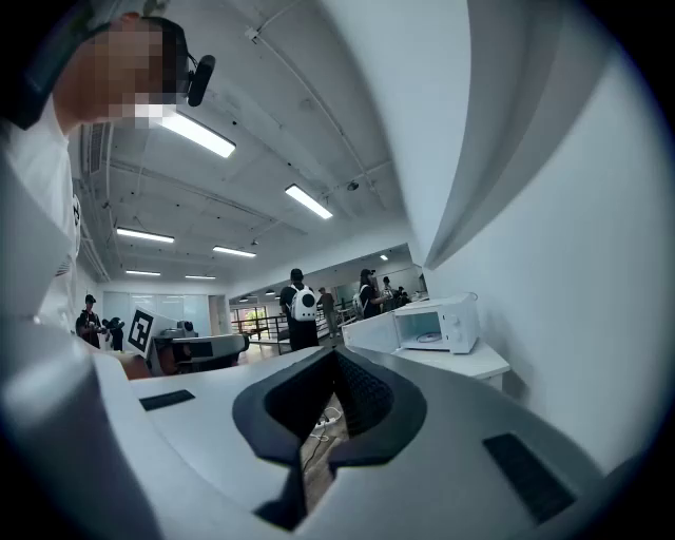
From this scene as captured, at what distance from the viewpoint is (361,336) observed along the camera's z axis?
2.684ft

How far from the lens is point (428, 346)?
0.76 metres

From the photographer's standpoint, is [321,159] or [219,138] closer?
[219,138]

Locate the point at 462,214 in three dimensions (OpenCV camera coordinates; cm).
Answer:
(76.0, -33.0, 79.9)

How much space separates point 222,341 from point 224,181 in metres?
3.23

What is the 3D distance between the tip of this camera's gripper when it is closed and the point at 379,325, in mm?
869

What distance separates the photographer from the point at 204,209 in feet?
9.08

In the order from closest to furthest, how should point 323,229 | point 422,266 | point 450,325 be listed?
point 450,325 → point 422,266 → point 323,229

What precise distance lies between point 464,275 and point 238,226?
181.85 inches

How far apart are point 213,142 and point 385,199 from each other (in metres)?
3.25

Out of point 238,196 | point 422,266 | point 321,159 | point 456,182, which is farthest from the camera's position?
point 422,266

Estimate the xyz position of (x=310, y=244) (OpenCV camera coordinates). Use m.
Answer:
(-0.776, -0.721, 4.572)

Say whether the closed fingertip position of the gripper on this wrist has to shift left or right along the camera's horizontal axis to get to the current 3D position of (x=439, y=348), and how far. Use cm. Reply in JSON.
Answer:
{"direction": "right", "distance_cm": 54.4}

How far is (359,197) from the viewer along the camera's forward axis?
3.36m

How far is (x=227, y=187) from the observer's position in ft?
7.90

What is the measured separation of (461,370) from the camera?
0.48 m

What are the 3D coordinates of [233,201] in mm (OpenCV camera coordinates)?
(-2127, -1377, 2807)

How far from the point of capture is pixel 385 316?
927 mm

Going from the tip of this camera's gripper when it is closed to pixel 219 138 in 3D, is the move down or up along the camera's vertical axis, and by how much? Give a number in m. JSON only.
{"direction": "up", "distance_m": 1.403}

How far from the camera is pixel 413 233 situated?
11.423 ft

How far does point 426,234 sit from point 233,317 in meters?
5.79

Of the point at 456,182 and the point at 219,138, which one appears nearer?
the point at 456,182

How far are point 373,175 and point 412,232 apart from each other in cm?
166.3

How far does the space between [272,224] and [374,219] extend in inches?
103.82

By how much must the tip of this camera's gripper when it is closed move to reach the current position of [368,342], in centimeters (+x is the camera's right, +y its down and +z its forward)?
(18.0, 35.3, 72.4)

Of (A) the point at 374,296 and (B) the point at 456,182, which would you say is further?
(A) the point at 374,296

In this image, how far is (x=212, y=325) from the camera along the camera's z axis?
4752 millimetres
